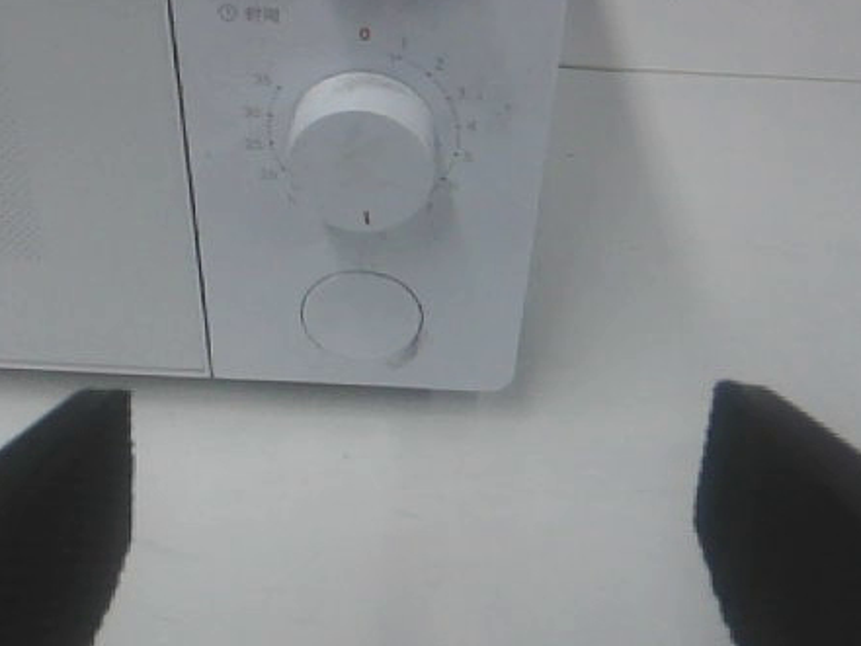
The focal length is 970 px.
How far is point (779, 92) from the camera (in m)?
0.497
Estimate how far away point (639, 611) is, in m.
0.261
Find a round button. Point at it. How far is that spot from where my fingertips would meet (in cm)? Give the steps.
Where the fingertips would meet: pixel (419, 456), depth ≈ 12.0 cm
Round button: pixel (362, 317), depth ≈ 27.9 cm
Ahead = object depth − fingertip depth = 27.9 − 12.0 = 15.9 cm
Right of the fingertips ≈ -1.6 cm
Down from the fingertips ≈ 0.2 cm
Straight-line distance = √(ahead² + right² + down²) = √(15.9² + (-1.6)² + 0.2²) = 16.0 cm
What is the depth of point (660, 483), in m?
0.296
